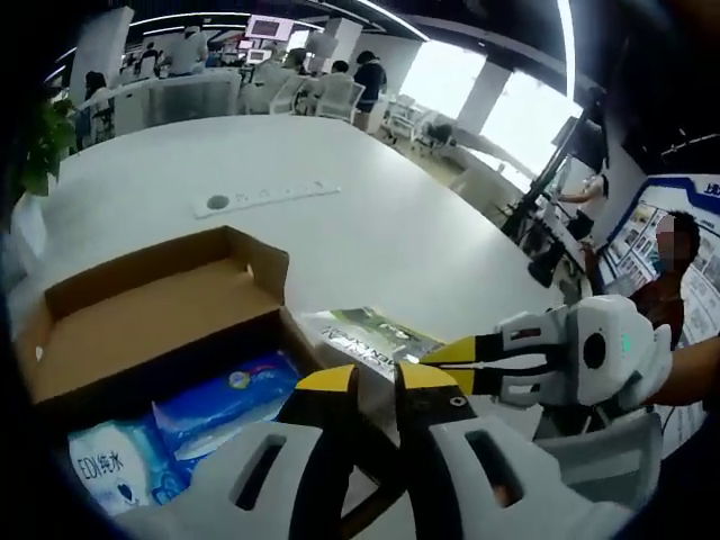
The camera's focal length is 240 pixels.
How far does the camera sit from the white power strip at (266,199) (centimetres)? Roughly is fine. 38 cm.
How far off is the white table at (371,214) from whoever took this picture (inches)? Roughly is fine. 18 in.
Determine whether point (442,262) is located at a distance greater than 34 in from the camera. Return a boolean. False
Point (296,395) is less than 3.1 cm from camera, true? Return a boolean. False
